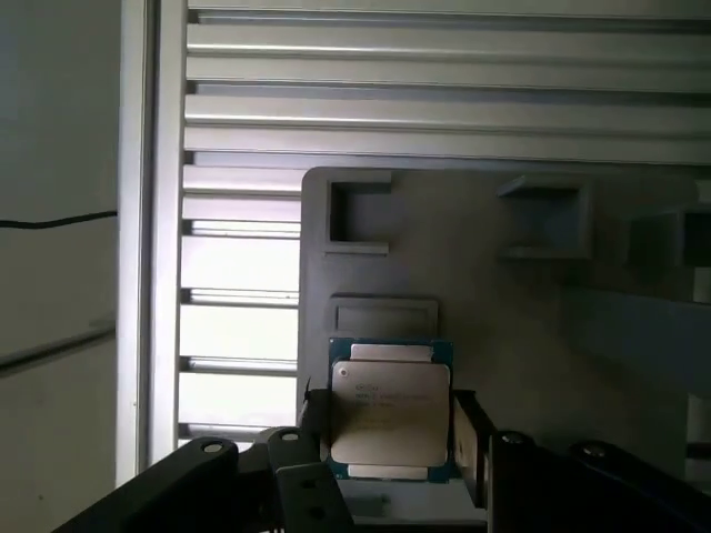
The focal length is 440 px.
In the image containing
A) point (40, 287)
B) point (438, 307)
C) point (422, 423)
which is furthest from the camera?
point (40, 287)

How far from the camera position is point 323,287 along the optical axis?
0.243 meters

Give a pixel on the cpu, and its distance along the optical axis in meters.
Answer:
(391, 412), 0.156 meters

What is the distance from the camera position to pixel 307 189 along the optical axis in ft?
0.797

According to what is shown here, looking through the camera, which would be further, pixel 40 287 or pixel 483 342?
pixel 40 287

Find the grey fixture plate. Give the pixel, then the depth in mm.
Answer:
(522, 312), 242 mm

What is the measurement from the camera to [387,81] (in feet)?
0.807

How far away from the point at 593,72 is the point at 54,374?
1.308 metres

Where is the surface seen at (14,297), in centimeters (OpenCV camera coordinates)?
(-87.0, 6.4, 110.5)

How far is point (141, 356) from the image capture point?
253 millimetres

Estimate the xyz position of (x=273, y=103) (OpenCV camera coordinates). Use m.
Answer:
(-0.047, -0.095, 0.247)

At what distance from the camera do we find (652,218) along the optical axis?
8.62 inches

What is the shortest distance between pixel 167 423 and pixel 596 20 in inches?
13.18

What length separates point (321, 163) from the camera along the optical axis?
249 millimetres

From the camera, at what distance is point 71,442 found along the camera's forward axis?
1.119m

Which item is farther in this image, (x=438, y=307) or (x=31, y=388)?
(x=31, y=388)

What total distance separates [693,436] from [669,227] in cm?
13.0

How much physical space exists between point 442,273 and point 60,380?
1.216 meters

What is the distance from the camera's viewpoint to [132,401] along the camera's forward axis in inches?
9.95
